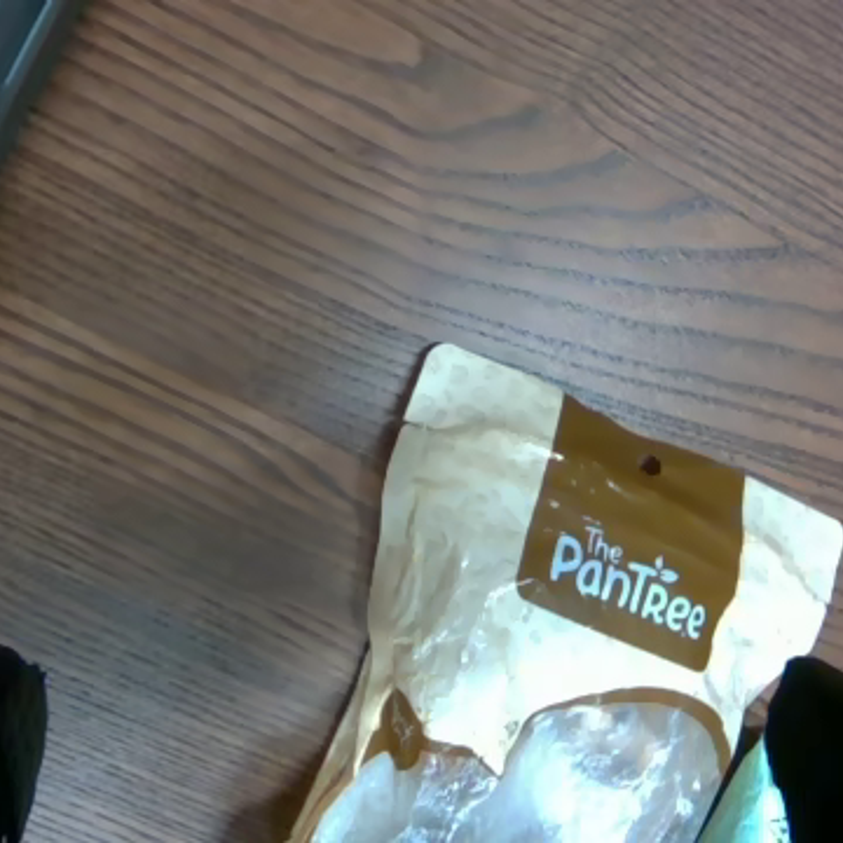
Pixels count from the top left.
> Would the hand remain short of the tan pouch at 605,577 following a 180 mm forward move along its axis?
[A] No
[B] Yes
A
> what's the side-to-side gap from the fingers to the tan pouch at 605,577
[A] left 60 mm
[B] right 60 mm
B
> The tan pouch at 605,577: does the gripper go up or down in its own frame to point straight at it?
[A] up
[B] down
B
